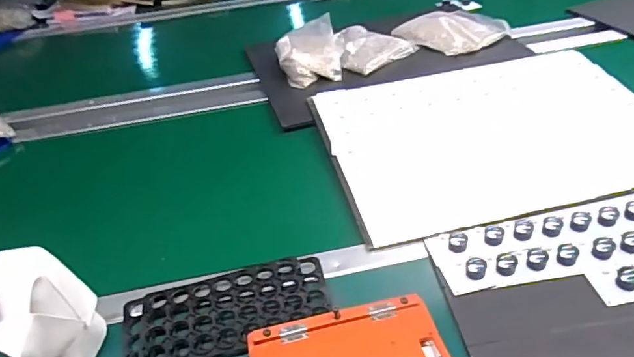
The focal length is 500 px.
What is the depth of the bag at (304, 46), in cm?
93.0
